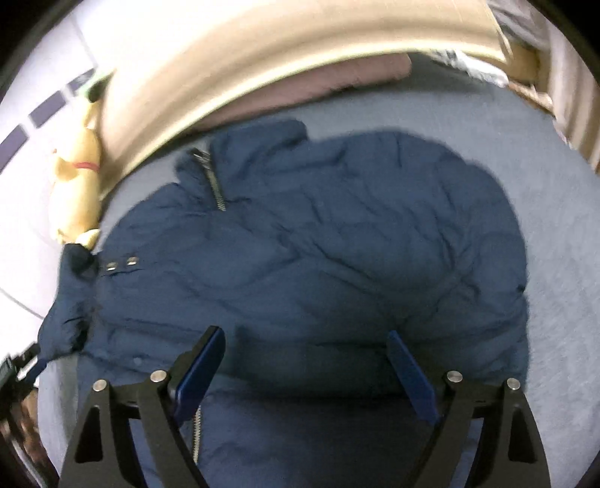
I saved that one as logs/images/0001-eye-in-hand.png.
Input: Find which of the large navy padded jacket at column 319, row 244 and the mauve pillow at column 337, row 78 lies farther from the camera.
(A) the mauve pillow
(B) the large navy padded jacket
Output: A
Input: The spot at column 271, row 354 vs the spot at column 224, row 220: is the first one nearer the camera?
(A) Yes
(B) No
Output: A
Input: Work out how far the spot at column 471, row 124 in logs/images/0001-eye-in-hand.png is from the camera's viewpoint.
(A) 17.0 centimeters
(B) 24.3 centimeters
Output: B
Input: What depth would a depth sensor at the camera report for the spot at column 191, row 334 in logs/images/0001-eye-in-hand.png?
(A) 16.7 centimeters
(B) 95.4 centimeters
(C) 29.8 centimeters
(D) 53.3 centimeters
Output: A
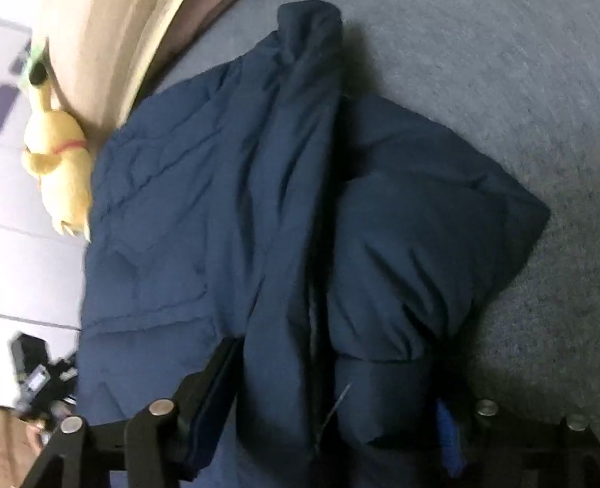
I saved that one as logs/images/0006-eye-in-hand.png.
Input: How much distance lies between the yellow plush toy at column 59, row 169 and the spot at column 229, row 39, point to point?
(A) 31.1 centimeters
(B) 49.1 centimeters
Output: B
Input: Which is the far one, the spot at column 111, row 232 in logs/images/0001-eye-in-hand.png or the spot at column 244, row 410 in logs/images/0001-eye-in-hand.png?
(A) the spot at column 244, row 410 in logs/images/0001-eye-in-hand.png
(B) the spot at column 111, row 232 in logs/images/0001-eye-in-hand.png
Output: B
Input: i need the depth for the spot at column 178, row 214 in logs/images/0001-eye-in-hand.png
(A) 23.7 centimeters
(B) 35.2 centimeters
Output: A
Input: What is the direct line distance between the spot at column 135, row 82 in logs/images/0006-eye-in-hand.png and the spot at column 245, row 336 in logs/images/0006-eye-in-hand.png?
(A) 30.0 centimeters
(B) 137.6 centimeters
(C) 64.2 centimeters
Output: C
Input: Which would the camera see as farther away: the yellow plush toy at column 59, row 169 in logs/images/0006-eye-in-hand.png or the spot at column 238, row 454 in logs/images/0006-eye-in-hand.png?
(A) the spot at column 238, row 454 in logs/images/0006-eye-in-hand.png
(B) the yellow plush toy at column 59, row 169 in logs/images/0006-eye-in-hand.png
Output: B
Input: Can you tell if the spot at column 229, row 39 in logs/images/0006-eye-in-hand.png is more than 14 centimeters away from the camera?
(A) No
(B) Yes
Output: B
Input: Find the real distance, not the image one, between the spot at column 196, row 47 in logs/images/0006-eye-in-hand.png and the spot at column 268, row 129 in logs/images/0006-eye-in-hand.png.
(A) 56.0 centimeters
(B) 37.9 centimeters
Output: B
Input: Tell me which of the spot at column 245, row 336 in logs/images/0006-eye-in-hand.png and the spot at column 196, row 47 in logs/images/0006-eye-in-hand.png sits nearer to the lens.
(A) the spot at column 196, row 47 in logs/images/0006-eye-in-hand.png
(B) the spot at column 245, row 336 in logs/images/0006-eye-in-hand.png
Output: B
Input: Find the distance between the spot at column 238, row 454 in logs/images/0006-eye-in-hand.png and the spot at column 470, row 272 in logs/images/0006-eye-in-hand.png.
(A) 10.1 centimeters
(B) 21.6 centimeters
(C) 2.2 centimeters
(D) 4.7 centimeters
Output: A
